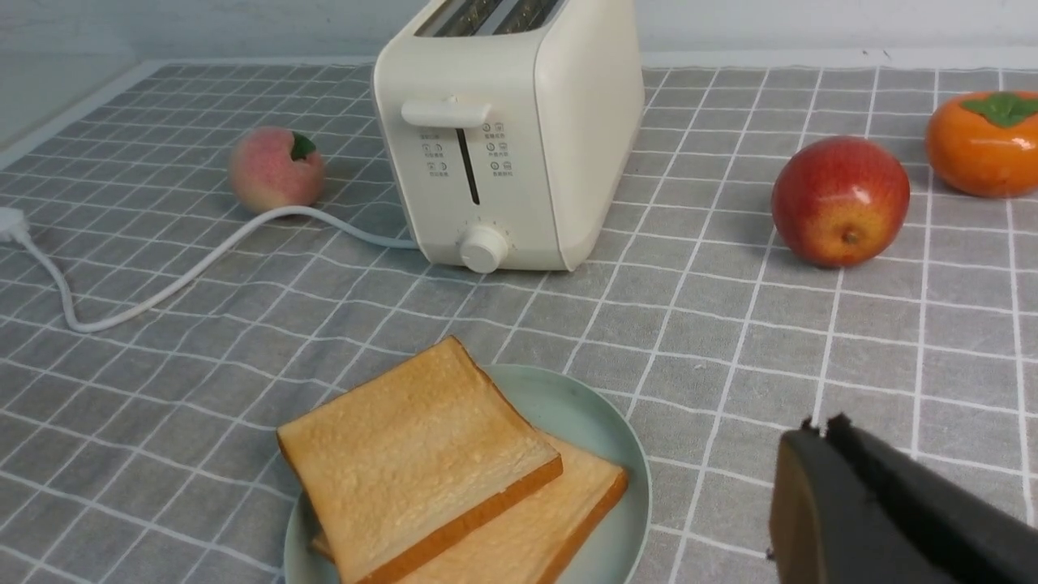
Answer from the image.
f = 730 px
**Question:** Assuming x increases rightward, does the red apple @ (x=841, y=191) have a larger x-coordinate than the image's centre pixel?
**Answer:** yes

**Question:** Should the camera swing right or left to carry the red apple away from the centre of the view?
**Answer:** left

